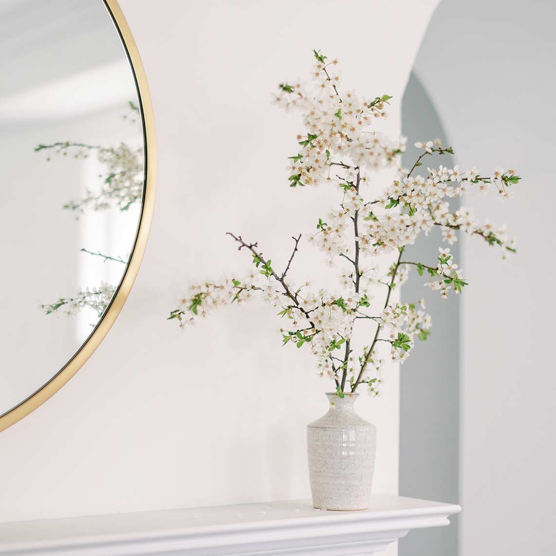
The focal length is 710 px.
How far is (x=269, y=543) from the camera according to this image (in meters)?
1.05

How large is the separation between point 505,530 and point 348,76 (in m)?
1.50

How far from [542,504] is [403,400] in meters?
0.52

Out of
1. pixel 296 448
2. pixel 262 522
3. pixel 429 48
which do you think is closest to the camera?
pixel 262 522

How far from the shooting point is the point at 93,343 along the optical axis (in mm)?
1082

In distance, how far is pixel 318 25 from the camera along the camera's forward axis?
4.45 ft

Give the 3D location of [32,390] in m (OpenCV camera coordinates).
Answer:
(-0.36, 0.16, 1.03)

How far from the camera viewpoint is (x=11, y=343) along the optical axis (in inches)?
40.2

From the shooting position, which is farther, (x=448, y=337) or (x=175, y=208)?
(x=448, y=337)

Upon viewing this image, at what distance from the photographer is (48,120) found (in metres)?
1.07

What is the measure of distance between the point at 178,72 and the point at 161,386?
531 mm

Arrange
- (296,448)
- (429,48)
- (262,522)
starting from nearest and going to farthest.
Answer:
(262,522) → (296,448) → (429,48)

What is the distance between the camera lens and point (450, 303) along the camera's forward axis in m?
2.22

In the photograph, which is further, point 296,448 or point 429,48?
point 429,48

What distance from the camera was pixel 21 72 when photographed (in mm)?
1043

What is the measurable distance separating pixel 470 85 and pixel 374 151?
1.26 meters

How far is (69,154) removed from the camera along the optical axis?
1077 mm

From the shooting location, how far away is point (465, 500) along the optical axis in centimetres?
215

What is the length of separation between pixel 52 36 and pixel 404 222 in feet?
1.96

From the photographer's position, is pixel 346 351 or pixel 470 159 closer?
pixel 346 351

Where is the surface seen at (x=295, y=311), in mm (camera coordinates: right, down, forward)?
(27, 52, 1098)

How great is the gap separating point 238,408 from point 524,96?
1.46m

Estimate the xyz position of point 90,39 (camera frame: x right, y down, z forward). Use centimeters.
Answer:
(-29, -37, 109)
